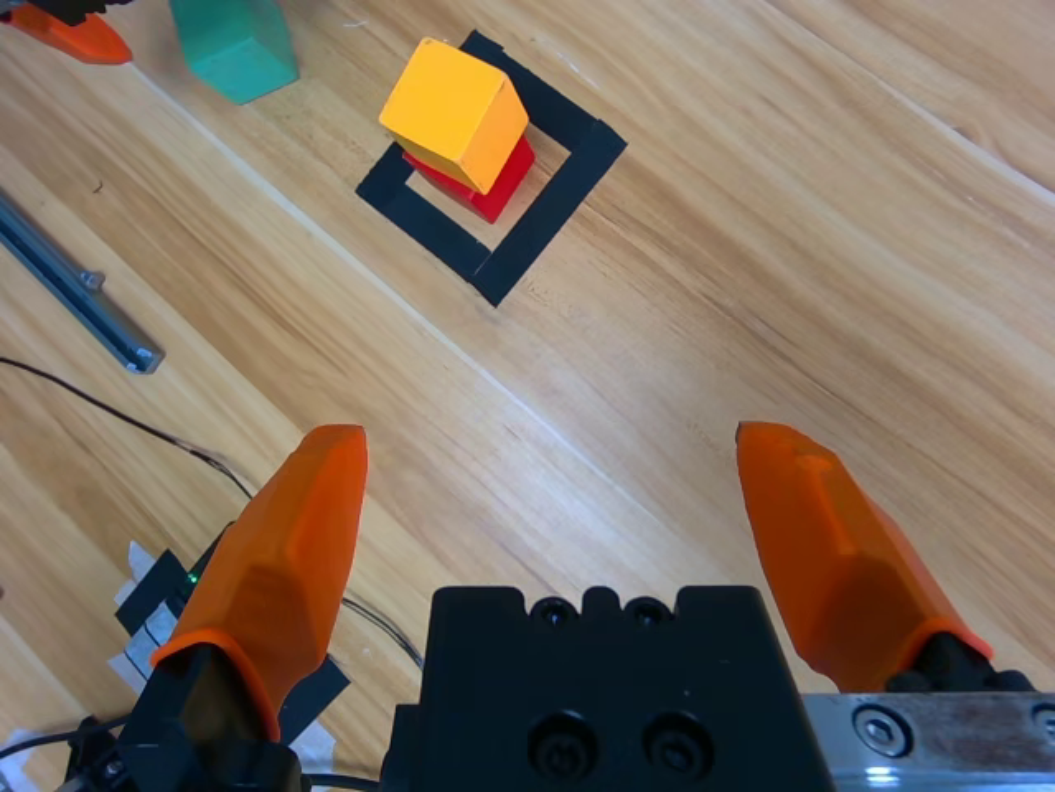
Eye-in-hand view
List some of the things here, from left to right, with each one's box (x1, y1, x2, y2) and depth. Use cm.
1. metal rail: [0, 191, 163, 375], 36.7 cm
2. black tape square: [115, 533, 349, 744], 37.2 cm
3. green block: [170, 0, 298, 104], 31.7 cm
4. black tape square: [356, 31, 626, 307], 31.7 cm
5. yellow block: [379, 38, 528, 193], 24.7 cm
6. red block: [404, 137, 536, 223], 31.1 cm

